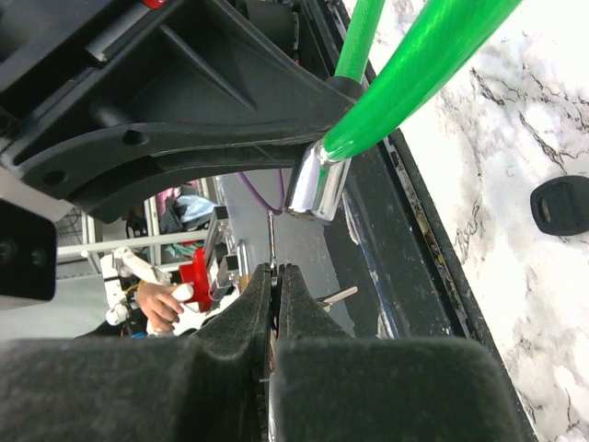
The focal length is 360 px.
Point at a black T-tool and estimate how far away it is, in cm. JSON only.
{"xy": [559, 202], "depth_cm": 16.2}
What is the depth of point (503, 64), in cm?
18.3
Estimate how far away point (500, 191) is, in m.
0.19
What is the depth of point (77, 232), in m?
2.12
